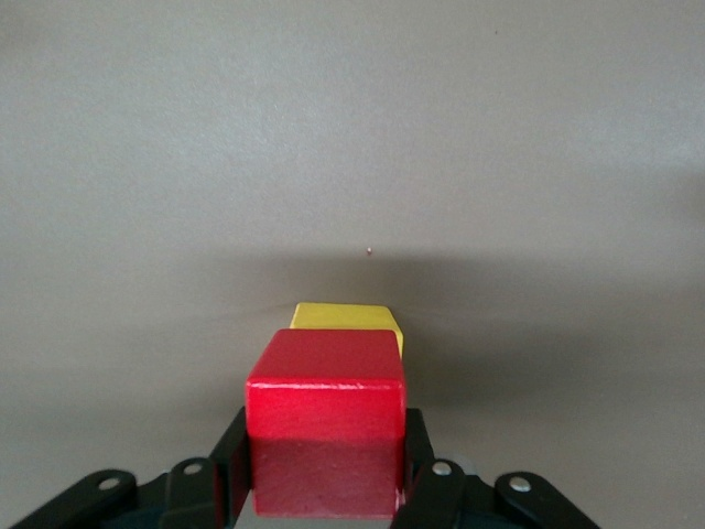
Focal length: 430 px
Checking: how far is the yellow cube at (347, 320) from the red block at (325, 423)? approx. 78 millimetres
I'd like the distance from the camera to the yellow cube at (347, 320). approx. 209 millimetres
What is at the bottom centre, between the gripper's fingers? A red block
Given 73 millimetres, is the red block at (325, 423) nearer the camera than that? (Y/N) N
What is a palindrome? A palindrome is a word or phrase that reads the same forwards and backwards.
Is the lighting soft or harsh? Soft
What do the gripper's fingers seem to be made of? Black plastic or metal
